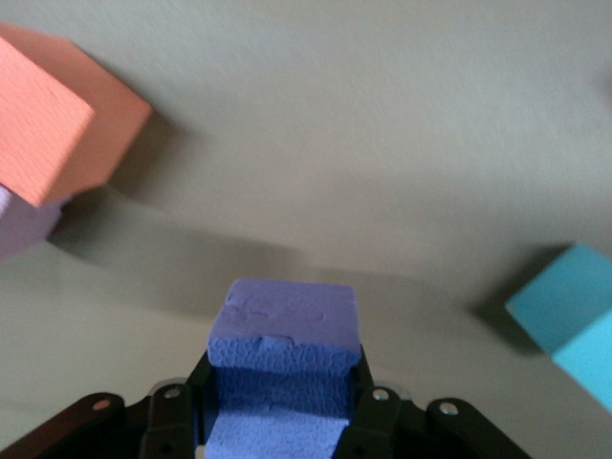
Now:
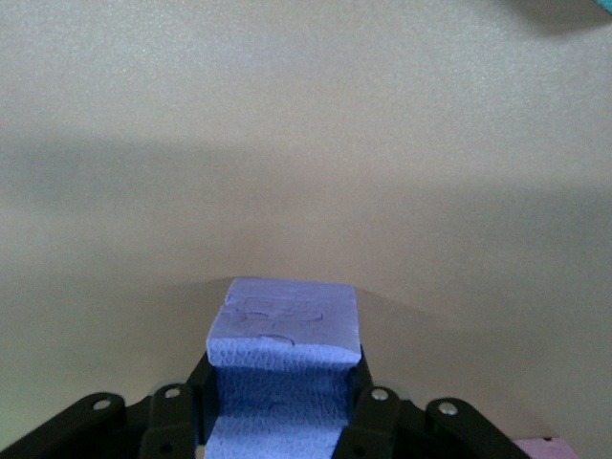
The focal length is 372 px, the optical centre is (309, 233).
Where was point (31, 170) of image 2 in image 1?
hidden
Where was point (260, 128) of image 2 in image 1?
hidden
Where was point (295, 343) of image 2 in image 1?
moved
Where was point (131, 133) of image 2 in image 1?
hidden
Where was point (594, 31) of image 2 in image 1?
[538, 354]
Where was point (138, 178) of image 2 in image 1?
hidden
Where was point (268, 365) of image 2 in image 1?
moved
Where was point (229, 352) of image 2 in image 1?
moved
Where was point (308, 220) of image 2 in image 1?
hidden
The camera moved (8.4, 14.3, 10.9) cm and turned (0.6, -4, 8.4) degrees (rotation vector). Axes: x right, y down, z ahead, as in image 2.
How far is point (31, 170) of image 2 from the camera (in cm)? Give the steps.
Match in image 1: hidden, so can't triangulate
Depth by eye ≈ 17.4 cm
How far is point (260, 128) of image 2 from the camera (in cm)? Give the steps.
Match in image 1: hidden, so can't triangulate
Depth by eye ≈ 16.2 cm
